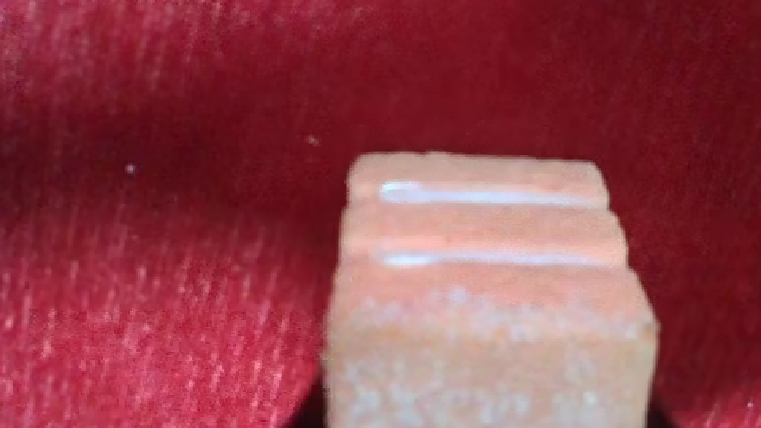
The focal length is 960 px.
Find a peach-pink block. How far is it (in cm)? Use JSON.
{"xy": [482, 357], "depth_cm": 7.8}
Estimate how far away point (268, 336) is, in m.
0.12
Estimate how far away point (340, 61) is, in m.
0.10
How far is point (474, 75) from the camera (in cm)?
10.7
